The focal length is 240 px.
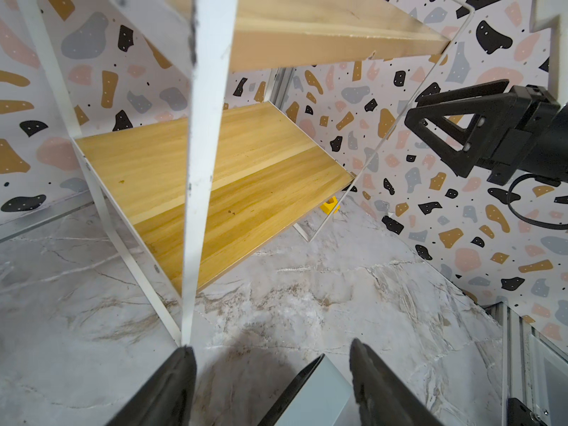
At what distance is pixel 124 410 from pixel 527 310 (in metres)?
0.78

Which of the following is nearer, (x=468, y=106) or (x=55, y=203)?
(x=468, y=106)

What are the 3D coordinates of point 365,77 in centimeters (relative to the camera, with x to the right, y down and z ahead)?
(17.3, -27.2, 53.0)

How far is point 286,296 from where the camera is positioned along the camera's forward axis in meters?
0.39

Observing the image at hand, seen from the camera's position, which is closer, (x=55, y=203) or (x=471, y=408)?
(x=55, y=203)

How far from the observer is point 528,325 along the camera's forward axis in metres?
0.56

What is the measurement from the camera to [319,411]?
0.727ft

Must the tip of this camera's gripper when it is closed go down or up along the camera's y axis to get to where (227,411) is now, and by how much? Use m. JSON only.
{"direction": "down", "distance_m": 0.169}

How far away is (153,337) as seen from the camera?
0.29 m

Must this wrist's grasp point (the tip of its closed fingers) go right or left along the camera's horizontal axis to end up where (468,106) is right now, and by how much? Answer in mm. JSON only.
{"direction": "right", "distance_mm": 157}

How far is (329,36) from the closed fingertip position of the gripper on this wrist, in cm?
12.9

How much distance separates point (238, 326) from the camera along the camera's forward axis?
33.5 centimetres

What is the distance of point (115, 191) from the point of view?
0.696ft

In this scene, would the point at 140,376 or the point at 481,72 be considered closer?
the point at 140,376

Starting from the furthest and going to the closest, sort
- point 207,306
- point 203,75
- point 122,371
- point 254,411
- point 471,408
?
point 471,408
point 207,306
point 254,411
point 122,371
point 203,75

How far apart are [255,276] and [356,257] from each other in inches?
8.70

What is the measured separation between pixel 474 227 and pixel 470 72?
0.956ft

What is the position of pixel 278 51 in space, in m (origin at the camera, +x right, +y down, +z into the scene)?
(-0.002, -0.056, 0.091)

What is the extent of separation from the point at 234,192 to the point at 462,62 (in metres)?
0.47

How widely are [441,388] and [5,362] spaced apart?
1.915 ft

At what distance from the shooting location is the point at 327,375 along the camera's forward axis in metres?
0.24

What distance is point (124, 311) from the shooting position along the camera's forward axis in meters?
0.30

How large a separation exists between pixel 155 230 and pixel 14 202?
11.41 inches

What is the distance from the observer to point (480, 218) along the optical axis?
0.53 m

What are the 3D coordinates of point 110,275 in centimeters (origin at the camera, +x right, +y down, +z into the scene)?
(-24.0, 8.0, 31.6)

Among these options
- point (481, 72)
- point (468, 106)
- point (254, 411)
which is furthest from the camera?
point (481, 72)

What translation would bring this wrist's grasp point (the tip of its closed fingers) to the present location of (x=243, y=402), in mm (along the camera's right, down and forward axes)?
(-47, 165, 192)
